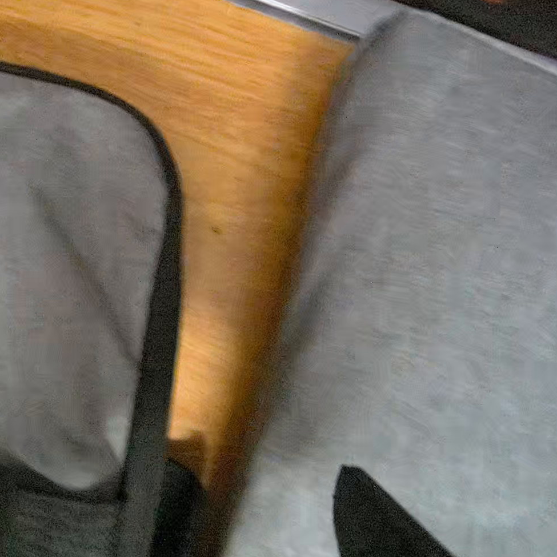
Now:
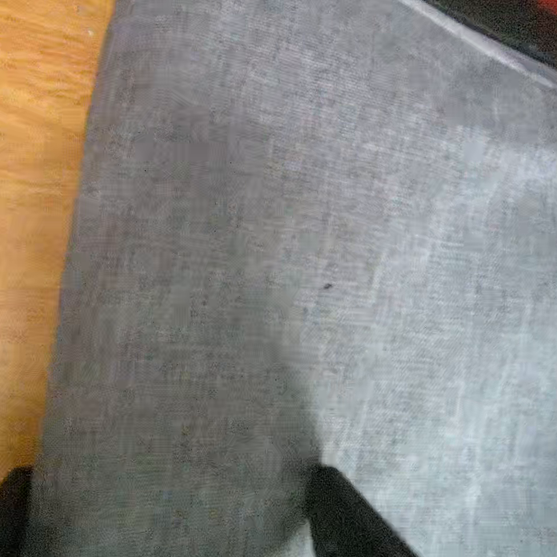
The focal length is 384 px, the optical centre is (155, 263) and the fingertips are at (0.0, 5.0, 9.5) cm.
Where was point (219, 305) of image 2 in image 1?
[419, 302]
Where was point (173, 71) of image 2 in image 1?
[388, 140]
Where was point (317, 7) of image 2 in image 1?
[495, 90]
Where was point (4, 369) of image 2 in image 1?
[228, 346]
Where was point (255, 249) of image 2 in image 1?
[446, 265]
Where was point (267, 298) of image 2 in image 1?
[454, 301]
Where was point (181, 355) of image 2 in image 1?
[387, 335]
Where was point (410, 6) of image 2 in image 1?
out of view
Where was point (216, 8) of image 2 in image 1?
[419, 96]
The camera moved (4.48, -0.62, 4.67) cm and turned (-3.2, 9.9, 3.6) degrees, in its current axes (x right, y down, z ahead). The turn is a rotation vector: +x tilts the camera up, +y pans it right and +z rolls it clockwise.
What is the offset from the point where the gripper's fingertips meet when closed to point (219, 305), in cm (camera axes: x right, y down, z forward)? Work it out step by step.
In image 1: (419, 302)
Lens distortion: small
Without the rotation = (419, 302) rotated by (3.2, -9.9, -3.6) degrees = (331, 265)
Disparity in x = 331 - 219 = 112 px
Pixels from centre = 331 - 155 = 176 px
Depth = (focal length * move right - pixels from centre * move ahead) / disparity = (384 * 4.48 - 176 * 4.67) / 112 = (1720.32 - 821.92) / 112 = 898.4 / 112 = 8.0 cm
Right of the camera = (x - centre x) * depth / focal length = (219 - 155) * 8.0 / 384 = 1.3 cm
Down from the camera = (y - centre y) * depth / focal length = (305 - 263) * 8.0 / 384 = 0.9 cm
Offset = (right, down, depth) - fingertips = (1.3, 0.9, 8.0) - (0.0, 5.0, 9.5) = (1.3, -4.1, -1.5) cm
Is that point where the fingertips would close? no
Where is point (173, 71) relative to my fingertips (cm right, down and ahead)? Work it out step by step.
In image 1: (388, 140)
Lens distortion: small
Without the rotation = (388, 140) rotated by (3.2, -9.9, -3.6) degrees = (301, 115)
Disparity in x = 301 - 173 = 128 px
Pixels from centre = 301 - 155 = 146 px
Depth = (focal length * move right - pixels from centre * move ahead) / disparity = (384 * 4.48 - 146 * 4.67) / 128 = (1720.32 - 681.82) / 128 = 1038.5 / 128 = 8.1 cm
Right of the camera ≈ 0.4 cm
Down from the camera ≈ -3.8 cm
Offset = (right, down, depth) - fingertips = (0.4, -3.8, 8.1) - (0.0, 5.0, 9.5) = (0.4, -8.8, -1.4) cm
Is that point where the fingertips would close? no
